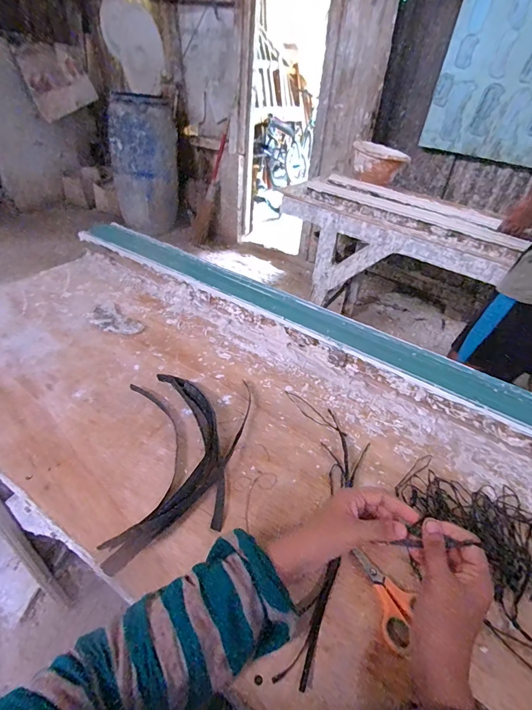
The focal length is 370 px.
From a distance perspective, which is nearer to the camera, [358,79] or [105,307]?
[105,307]

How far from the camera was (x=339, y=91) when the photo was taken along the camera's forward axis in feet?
6.803

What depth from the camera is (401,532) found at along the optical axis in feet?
1.172

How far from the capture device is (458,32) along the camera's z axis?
1766 mm

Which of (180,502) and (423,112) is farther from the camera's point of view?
(423,112)

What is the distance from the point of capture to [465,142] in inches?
77.34

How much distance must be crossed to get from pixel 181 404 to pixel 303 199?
1.225 meters

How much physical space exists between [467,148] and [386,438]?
2074 millimetres

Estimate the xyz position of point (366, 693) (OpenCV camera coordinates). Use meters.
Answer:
(0.095, 0.318, 0.344)

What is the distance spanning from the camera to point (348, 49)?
196.6cm

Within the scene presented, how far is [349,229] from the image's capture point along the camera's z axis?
1.471m

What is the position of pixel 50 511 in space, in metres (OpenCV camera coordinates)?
(-0.264, 0.191, 0.450)

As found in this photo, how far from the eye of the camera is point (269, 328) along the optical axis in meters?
0.754

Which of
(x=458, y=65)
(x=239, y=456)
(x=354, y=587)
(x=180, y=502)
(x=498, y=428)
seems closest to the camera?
(x=354, y=587)

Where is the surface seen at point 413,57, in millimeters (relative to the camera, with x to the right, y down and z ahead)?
(788, -1589, 1961)

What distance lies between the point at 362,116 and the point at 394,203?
0.825 metres

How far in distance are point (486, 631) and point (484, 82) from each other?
7.653 ft

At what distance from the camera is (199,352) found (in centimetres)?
70.3

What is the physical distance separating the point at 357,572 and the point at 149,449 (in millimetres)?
312

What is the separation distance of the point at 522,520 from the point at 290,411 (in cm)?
34.7

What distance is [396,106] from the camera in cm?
212.3

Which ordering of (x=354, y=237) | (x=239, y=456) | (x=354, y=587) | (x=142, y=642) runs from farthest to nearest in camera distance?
(x=354, y=237), (x=239, y=456), (x=354, y=587), (x=142, y=642)

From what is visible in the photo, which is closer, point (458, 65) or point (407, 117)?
point (458, 65)
